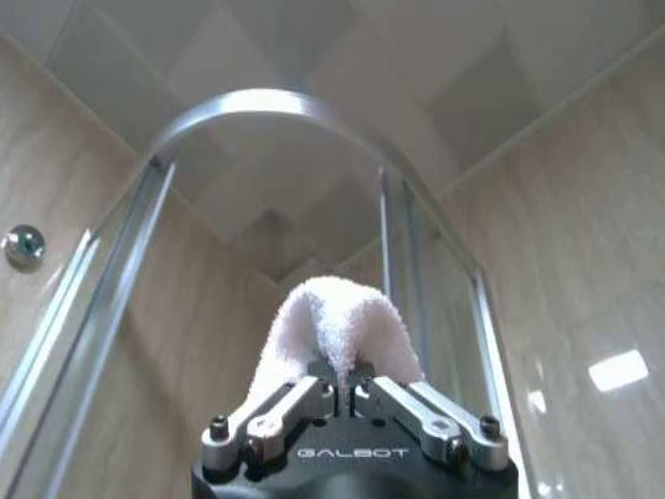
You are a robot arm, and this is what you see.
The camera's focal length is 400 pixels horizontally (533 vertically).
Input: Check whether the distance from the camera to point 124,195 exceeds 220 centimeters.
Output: no
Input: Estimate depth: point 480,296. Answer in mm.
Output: around 1212 millimeters
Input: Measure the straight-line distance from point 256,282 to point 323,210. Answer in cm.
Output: around 41.8 centimeters
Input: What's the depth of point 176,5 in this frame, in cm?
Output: around 119.6 centimeters
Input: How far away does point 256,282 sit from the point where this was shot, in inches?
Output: around 70.2 inches
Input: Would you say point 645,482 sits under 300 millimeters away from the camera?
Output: no
